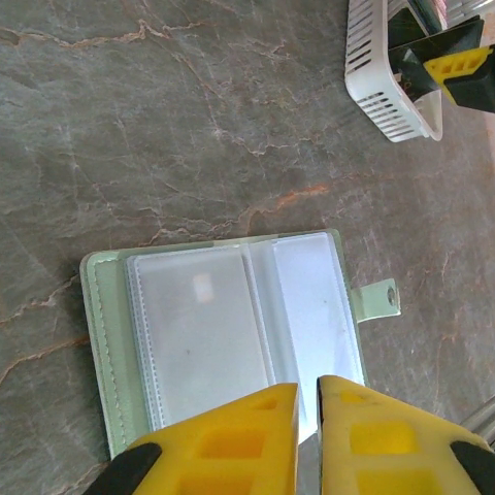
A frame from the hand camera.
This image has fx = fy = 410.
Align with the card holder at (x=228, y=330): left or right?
left

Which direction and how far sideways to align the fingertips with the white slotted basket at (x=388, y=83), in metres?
right: 0.054

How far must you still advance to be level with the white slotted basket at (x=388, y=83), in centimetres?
24.2

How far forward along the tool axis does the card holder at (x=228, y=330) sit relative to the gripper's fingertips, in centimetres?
6.5

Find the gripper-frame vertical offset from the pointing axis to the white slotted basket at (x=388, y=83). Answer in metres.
up: 0.053

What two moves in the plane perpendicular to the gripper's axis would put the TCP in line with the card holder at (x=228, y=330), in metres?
left: 0.034, down: 0.031

